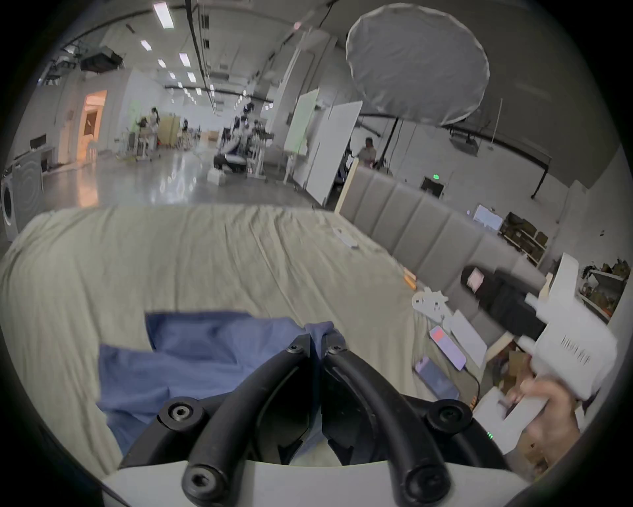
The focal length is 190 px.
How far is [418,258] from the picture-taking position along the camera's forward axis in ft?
2.47

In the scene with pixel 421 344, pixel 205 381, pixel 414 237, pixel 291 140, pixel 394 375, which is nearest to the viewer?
pixel 205 381

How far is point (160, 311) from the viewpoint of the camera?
284 millimetres

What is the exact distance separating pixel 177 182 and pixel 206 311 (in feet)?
10.03

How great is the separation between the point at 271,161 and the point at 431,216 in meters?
5.23

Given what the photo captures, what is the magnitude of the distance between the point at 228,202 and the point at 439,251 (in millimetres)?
2244

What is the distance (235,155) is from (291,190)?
4.798ft

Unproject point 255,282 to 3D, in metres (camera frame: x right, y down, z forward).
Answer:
(-0.158, 0.072, 0.462)

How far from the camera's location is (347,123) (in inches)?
91.17

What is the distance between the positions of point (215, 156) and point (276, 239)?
366.1 centimetres

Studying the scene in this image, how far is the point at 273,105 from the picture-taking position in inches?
173.43

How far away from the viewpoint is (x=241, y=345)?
0.962ft

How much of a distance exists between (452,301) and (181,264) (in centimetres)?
94.4

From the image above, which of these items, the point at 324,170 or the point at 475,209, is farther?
the point at 475,209

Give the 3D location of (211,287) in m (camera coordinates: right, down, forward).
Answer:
(-0.249, 0.077, 0.396)

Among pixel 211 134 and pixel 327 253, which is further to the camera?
pixel 211 134

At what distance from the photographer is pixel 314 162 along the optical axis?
3.24m

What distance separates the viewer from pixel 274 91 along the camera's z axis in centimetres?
495.3

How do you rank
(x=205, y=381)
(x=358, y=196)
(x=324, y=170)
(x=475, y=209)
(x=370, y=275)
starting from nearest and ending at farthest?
1. (x=205, y=381)
2. (x=370, y=275)
3. (x=358, y=196)
4. (x=324, y=170)
5. (x=475, y=209)

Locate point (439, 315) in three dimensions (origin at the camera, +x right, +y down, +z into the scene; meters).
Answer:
(0.434, 0.215, 0.550)

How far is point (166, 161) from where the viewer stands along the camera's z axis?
3.21 metres

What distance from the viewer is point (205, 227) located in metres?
0.60
